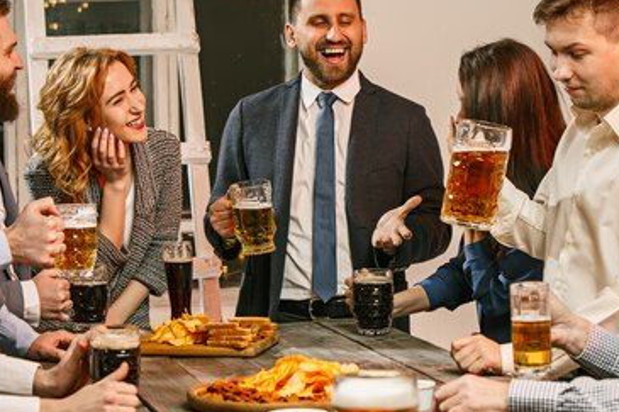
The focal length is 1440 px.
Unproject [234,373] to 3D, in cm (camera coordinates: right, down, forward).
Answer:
(-17, 38, 328)

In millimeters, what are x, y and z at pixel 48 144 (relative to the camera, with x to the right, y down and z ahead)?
(-772, -181, 4268)

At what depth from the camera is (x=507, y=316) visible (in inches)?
160

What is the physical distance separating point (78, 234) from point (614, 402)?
1.46 m

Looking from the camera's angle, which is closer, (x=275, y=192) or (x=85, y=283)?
(x=85, y=283)

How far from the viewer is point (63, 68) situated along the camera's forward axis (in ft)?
14.2

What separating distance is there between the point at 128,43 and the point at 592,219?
6.98 ft

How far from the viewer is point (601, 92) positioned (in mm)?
3433

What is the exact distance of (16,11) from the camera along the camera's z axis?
222 inches

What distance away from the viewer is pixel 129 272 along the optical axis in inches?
168

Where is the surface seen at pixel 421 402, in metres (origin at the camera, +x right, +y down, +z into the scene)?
(0.21, 0.37, 2.72)

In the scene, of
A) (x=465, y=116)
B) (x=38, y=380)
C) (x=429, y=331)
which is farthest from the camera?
(x=429, y=331)

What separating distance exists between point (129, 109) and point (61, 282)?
74 cm

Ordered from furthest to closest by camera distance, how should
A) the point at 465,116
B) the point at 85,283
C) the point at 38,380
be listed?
1. the point at 465,116
2. the point at 85,283
3. the point at 38,380

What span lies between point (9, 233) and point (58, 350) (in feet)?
1.20

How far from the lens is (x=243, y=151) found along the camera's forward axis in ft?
15.6

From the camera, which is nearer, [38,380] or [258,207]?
[38,380]

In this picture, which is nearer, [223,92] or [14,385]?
[14,385]

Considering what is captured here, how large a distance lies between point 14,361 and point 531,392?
1.11 metres

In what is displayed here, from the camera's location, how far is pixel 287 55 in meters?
5.95

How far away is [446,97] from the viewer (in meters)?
5.58

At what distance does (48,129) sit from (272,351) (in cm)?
116

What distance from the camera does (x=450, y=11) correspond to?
5.58 metres
